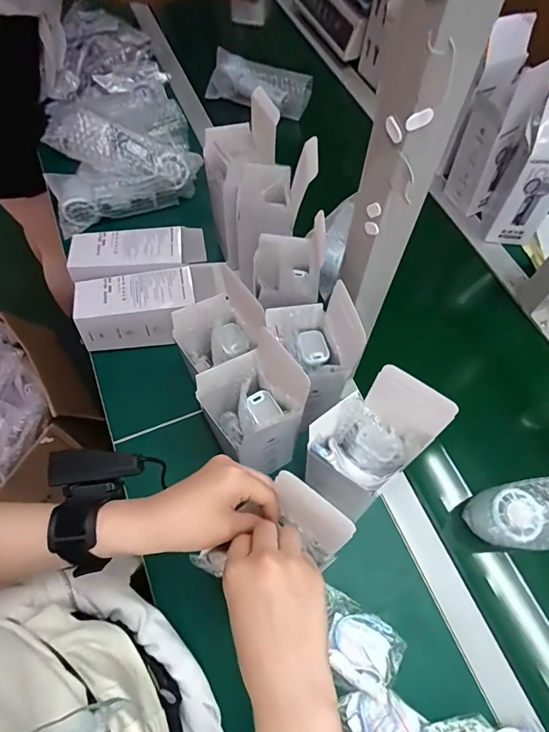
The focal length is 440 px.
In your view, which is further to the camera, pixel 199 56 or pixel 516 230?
pixel 199 56

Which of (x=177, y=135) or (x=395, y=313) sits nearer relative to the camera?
(x=177, y=135)

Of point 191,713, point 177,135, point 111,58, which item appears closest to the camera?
point 191,713

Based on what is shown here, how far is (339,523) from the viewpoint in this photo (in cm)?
31.6

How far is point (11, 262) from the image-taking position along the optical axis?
166.3 centimetres

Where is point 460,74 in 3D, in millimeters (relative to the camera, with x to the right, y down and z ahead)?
(108, -169, 259)

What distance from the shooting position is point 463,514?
1.747 ft

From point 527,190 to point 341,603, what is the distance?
625 millimetres

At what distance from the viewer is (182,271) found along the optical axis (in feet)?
2.050

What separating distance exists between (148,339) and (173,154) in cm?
32.2

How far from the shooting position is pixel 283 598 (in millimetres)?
271

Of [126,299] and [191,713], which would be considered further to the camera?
[126,299]

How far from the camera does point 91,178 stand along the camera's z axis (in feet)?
2.361

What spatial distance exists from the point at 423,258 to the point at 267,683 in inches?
34.40

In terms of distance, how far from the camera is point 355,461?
17.34 inches

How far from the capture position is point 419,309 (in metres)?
1.007

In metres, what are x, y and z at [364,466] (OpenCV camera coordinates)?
(0.088, 0.099, 0.429)

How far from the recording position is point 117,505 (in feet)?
1.104

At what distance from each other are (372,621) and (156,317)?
461 millimetres

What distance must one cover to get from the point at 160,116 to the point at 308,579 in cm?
80.7

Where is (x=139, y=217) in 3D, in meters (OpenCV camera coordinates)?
(-0.237, -0.260, 0.773)

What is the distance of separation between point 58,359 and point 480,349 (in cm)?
111.5

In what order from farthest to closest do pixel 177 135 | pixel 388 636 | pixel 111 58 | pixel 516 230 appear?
pixel 111 58
pixel 177 135
pixel 516 230
pixel 388 636
